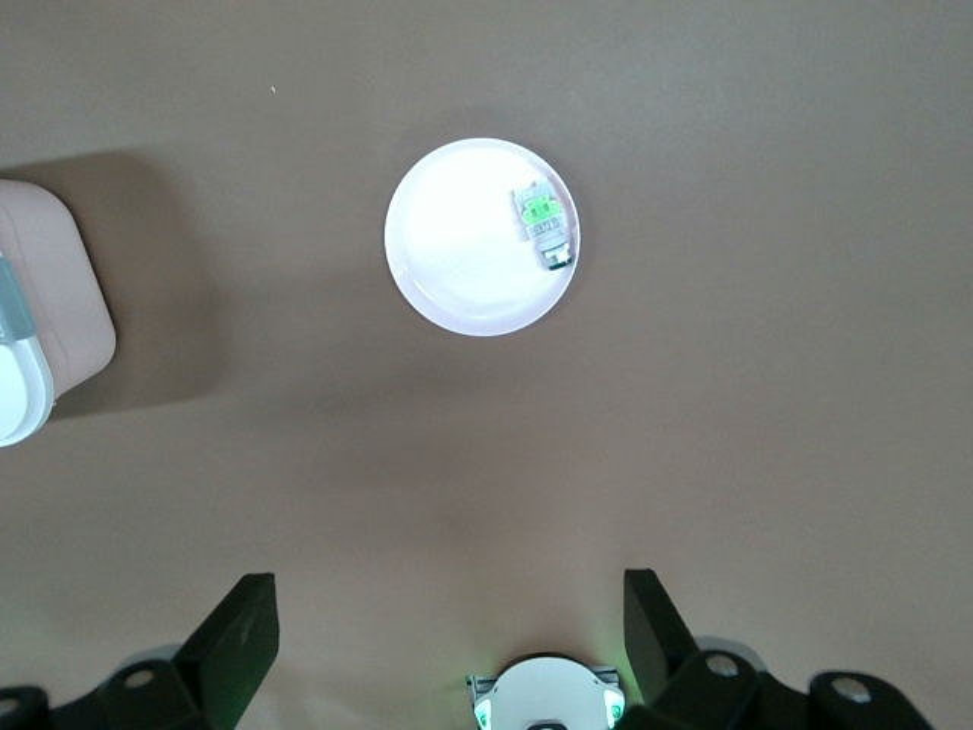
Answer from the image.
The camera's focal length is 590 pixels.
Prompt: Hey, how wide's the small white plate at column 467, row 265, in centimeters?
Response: ~18cm

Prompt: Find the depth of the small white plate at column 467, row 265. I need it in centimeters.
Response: ~57cm

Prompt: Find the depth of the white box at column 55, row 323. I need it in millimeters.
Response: ~513mm

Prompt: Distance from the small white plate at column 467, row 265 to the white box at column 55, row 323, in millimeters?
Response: ~371mm

